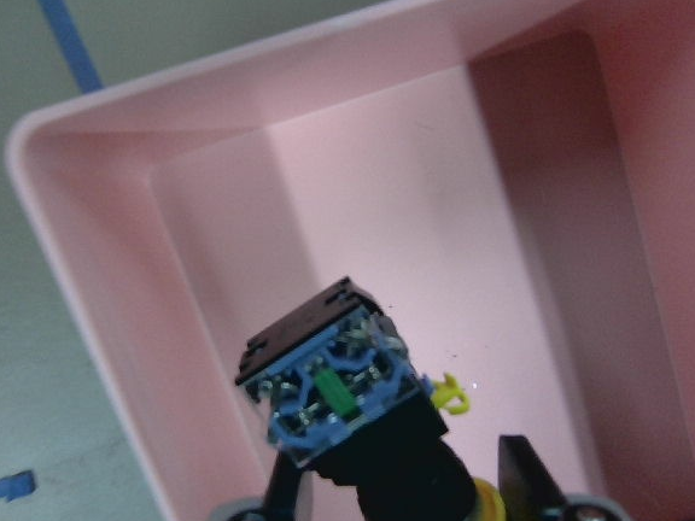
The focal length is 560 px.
In this photo, of the pink bin at (214,78) and the spot at (535,434), the one closer to the camera is the pink bin at (214,78).
Looking through the camera, the spot at (167,316) is about 0.227m away.
The spot at (71,107) and the spot at (286,384) differ in depth, and the closer of them is the spot at (286,384).
Comparing how far the spot at (380,493) and the spot at (182,473) are from the camera, the nearer is the spot at (380,493).
Looking through the camera, the spot at (390,162) is about 0.263m away.
The Euclidean distance from the spot at (71,107) to the spot at (535,434) measures 0.254m.
